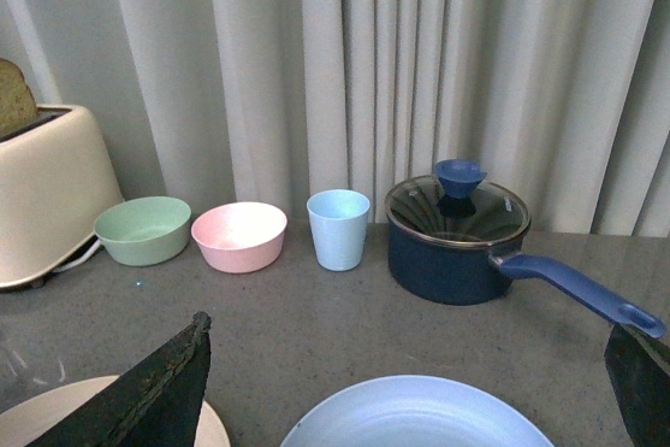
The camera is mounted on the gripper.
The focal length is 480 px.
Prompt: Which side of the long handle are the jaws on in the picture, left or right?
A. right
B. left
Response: B

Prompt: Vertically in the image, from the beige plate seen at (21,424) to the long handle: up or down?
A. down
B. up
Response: B

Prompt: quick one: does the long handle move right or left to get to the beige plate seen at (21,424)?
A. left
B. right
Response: A

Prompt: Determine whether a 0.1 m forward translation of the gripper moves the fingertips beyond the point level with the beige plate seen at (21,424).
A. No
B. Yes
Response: A

